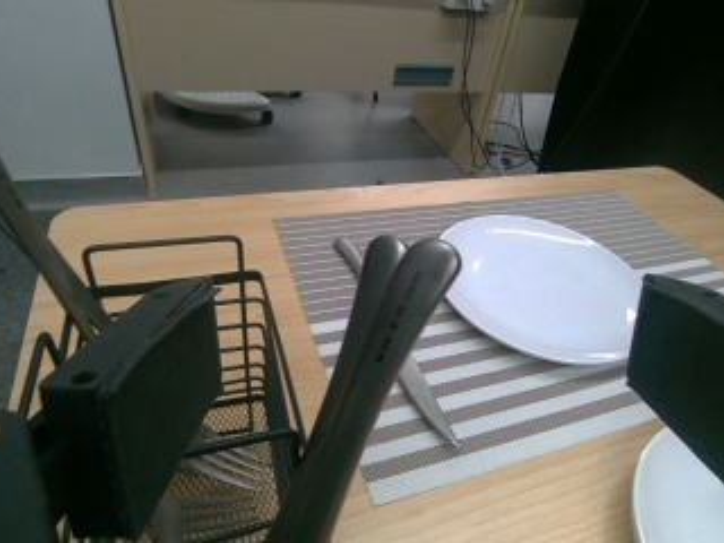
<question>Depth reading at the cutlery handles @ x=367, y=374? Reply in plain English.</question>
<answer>Its depth is about 14.1 centimeters.</answer>
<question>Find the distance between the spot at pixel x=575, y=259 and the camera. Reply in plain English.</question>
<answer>It's about 48.8 centimeters away.</answer>
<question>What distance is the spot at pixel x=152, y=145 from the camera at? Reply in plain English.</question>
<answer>The camera is 158.0 centimeters from the spot at pixel x=152, y=145.</answer>
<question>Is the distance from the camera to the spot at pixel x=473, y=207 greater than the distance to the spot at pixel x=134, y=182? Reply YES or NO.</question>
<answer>NO</answer>
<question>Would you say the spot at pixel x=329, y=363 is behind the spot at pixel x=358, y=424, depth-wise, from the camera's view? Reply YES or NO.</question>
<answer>YES</answer>
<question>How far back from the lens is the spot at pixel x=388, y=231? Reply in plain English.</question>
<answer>I'd say 49.9 centimeters.</answer>
